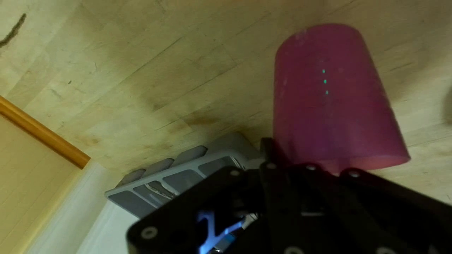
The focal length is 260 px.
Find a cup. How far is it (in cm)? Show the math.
Pixel: (335, 98)
Edges: (273, 127), (382, 85)
Span in pixels = sqrt((382 - 273)**2 + (127 - 85)**2) = 117 px
Physical span ~ 6.7 cm
Depth = focal length * physical span / span in pixels = 260 * 6.7 / 117 = 14.9 cm
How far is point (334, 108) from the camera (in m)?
0.135
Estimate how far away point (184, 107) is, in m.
0.282
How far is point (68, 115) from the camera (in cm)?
34.0
